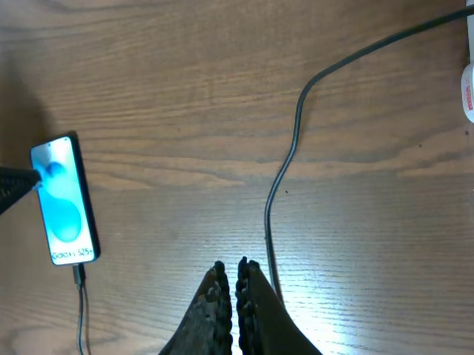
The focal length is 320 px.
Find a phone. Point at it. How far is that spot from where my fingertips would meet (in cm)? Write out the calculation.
Where the fingertips would meet: at (221, 293), depth: about 9.5 cm
Phone: at (54, 156), depth: about 39.3 cm
Forward = object depth - fingertip depth = 39.3 - 9.5 = 29.8 cm
Right of the fingertips: about -20.6 cm
Down from the fingertips: about -5.9 cm
Distance = sqrt(forward^2 + right^2 + down^2) = sqrt(29.8^2 + (-20.6)^2 + (-5.9)^2) = 36.7 cm
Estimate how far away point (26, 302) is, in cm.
44.0
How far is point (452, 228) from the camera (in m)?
0.267
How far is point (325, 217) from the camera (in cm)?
30.1
